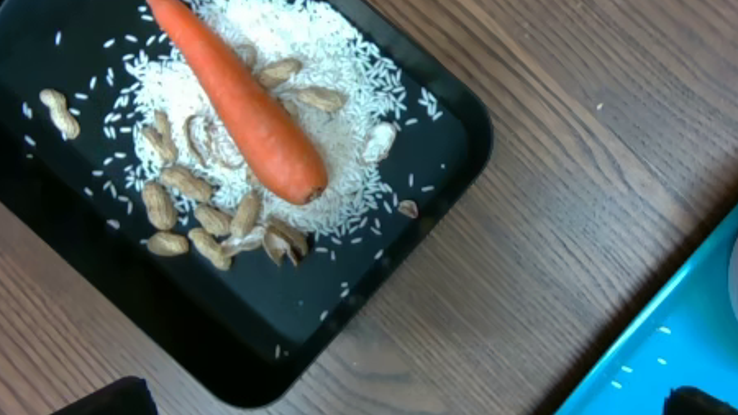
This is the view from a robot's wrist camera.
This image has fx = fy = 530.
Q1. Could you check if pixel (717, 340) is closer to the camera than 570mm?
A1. yes

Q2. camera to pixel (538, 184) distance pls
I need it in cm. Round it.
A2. 26cm

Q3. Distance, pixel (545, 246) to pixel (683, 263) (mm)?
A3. 68mm

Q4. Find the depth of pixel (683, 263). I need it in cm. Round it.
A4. 25cm

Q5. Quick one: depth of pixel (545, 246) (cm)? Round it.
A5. 26cm

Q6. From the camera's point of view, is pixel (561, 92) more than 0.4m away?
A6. no

